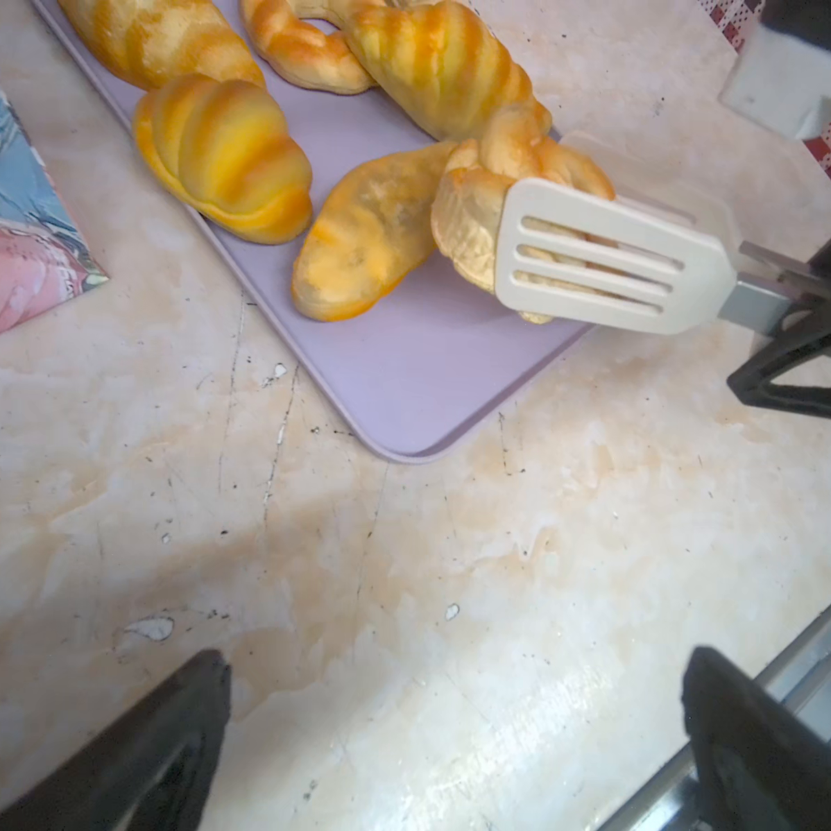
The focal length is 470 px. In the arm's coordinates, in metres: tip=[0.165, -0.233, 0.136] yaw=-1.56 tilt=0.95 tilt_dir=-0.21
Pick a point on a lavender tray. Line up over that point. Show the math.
Lavender tray: at (429, 375)
Going straight down, the gripper lands at: (364, 668)
Offset right in the image ~ 0.024 m
Offset up in the image ~ 0.138 m
Image right, in the arm's axes = (cos(yaw), sin(yaw)) = (cos(-1.56), sin(-1.56)) = (0.011, -1.000)
Image up, in the arm's axes = (-sin(yaw), cos(yaw)) = (1.000, 0.011)
Move = offset right * image right + offset up * image up = 0.024 * (0.011, -1.000) + 0.138 * (1.000, 0.011) = (0.138, -0.022) m
Target = tip + move = (0.165, -0.233) + (0.138, -0.022) = (0.303, -0.255) m
Length of the move = sqrt(0.138**2 + (-0.022)**2) = 0.140 m
Lined up before the move (within 0.02 m)? 0.140 >= 0.02, so no
